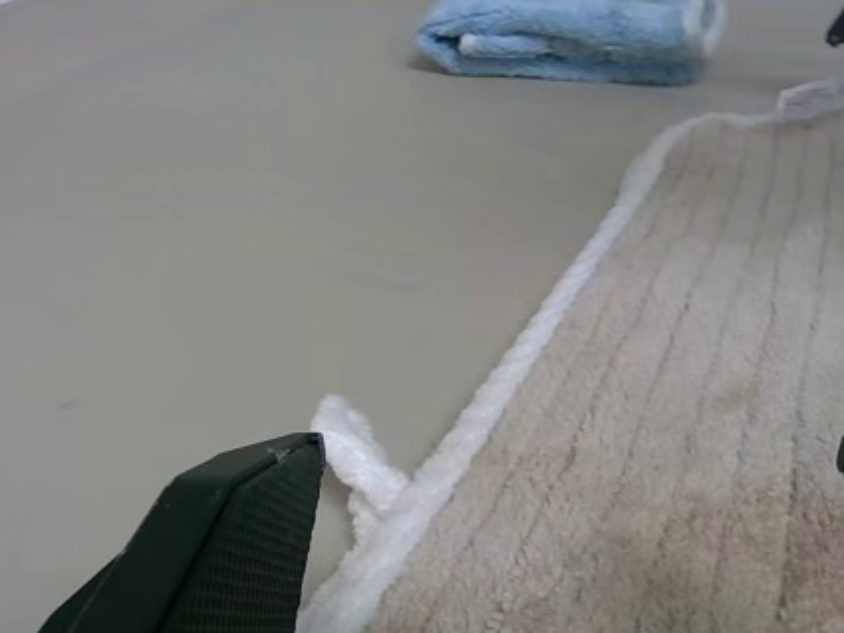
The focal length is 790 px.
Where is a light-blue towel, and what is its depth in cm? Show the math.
Location: (537, 16)
Edge pixels: (431, 11), (722, 26)
Span in pixels = √((722 − 431)² + (26 − 11)²) = 291 px
True span ≈ 16.6 cm
Depth = focal length × true span ÷ span in pixels = 790 × 16.6 ÷ 291 = 45.1 cm
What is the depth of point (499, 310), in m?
0.248
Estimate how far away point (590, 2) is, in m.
0.433
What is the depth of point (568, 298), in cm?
24.8
